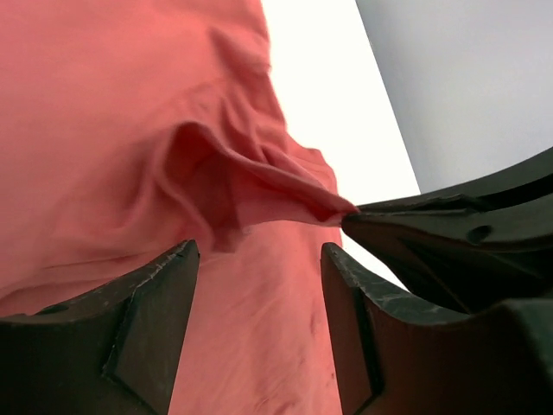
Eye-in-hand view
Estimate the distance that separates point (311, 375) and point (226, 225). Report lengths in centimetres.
Roughly 19.0cm.
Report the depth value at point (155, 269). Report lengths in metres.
Roughly 0.106m.
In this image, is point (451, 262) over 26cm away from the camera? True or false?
False.
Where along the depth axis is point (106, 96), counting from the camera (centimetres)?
Roughly 19.4cm.
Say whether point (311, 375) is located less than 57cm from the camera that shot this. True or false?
True.
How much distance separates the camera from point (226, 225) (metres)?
Roughly 0.215m.
